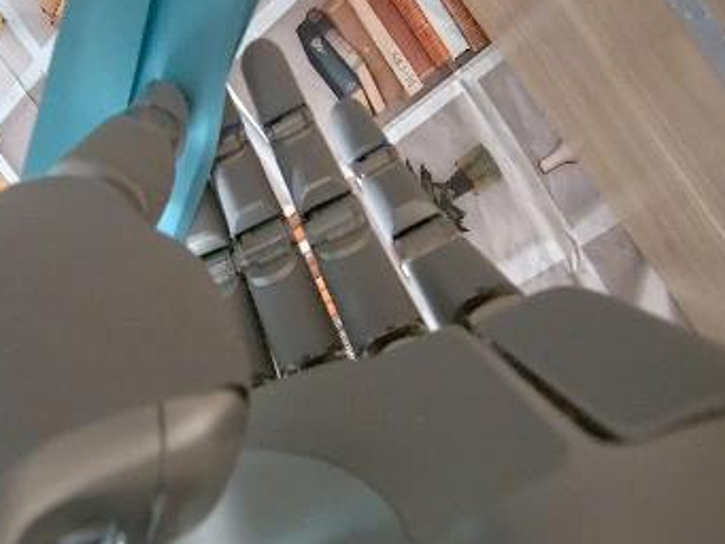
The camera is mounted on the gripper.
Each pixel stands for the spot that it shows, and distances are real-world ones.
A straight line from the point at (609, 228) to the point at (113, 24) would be 0.521 metres long.
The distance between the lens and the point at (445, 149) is 0.520 metres.
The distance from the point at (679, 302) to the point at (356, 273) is 0.533 metres.
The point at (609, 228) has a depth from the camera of 0.543 metres.
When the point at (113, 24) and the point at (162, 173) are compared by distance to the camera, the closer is the point at (162, 173).
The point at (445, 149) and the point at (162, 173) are 0.458 metres apart.
